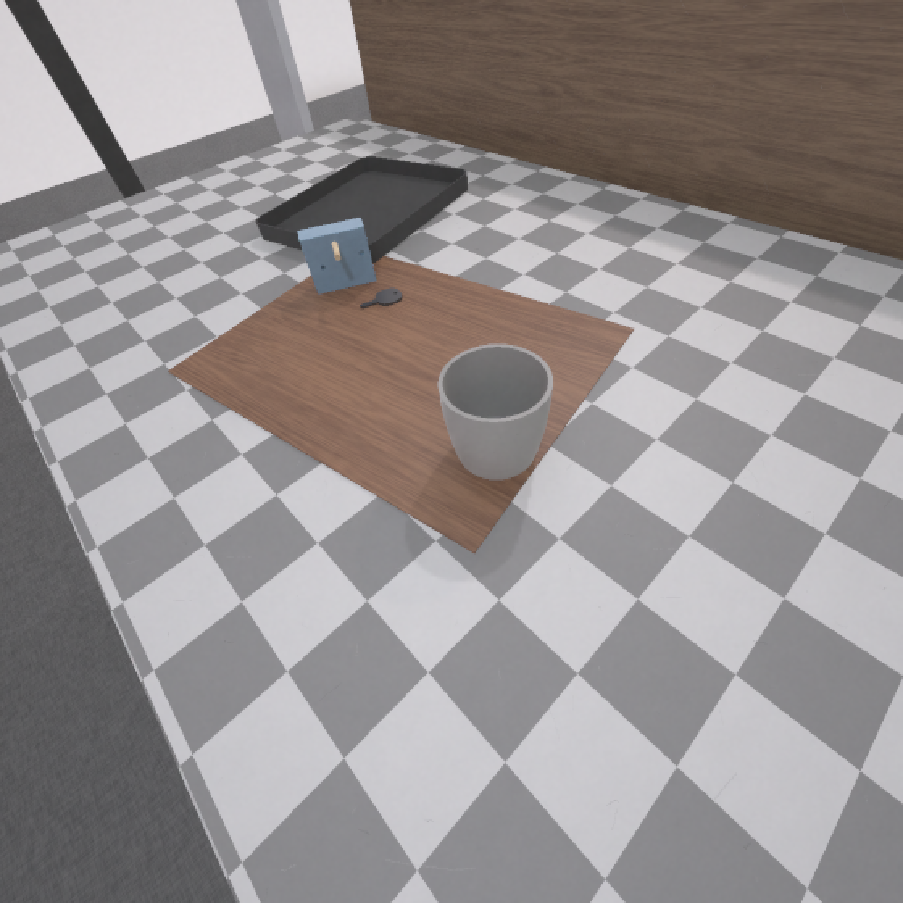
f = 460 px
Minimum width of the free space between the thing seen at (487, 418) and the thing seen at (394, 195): 0.291 m
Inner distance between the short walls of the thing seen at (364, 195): 0.240 m
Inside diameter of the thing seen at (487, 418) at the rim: 0.068 m
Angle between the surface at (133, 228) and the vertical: 90 deg
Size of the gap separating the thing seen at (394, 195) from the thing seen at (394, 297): 0.068 m
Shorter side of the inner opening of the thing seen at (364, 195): 0.193 m
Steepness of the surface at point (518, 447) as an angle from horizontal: 85 deg
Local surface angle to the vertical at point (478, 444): 4 deg
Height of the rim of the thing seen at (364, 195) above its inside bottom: 0.020 m
